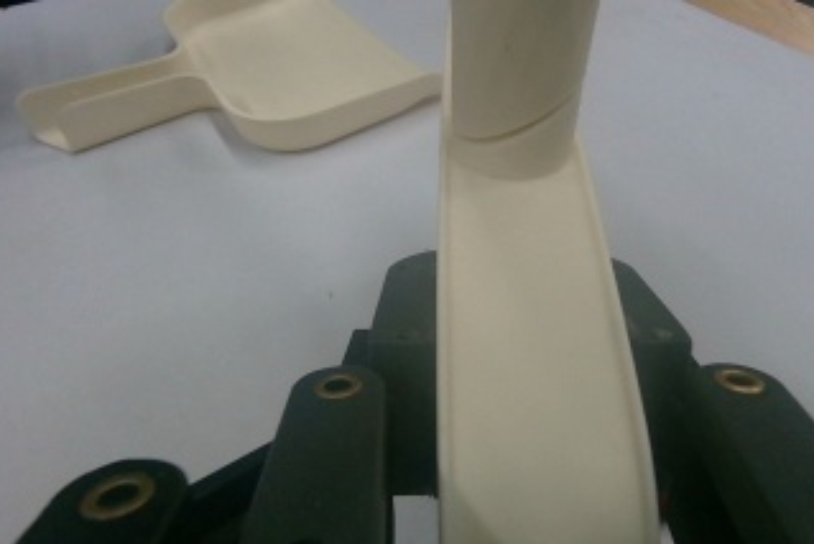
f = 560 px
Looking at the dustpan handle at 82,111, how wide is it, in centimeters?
3.2 centimeters
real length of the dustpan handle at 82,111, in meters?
0.086 meters
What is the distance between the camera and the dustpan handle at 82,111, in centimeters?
25.6 centimeters
